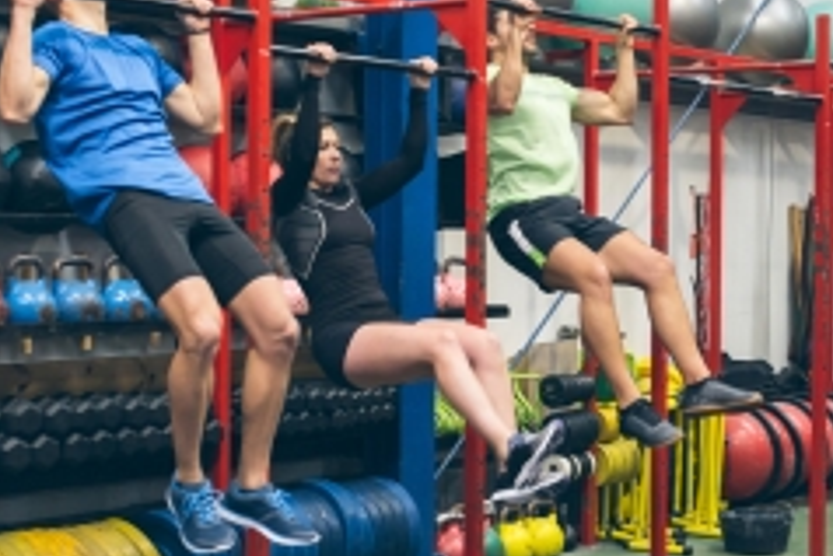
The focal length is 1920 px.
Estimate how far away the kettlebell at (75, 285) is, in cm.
542.2
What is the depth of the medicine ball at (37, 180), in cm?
521.1
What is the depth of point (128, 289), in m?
5.555
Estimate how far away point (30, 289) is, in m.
5.305
